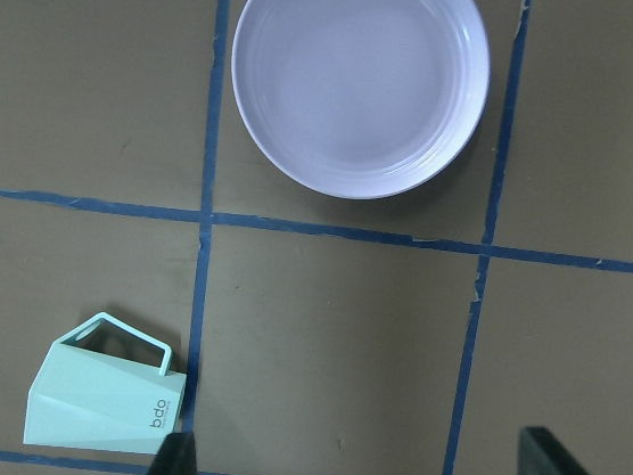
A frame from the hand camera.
depth from camera for pixel (381, 263)
roughly 46.0 centimetres
Estimate how far from the lens pixel (120, 379) is.
roughly 40.9 centimetres
Please report the distance between the lens and pixel (520, 220).
roughly 46.1 centimetres
Between pixel (185, 377) and pixel (111, 447), what's the distance?
roughly 7.6 centimetres
Give the depth of pixel (503, 96) relative to the camera.
roughly 44.7 centimetres
Along the viewing direction, how far away is pixel (185, 377)?
roughly 44.2 centimetres
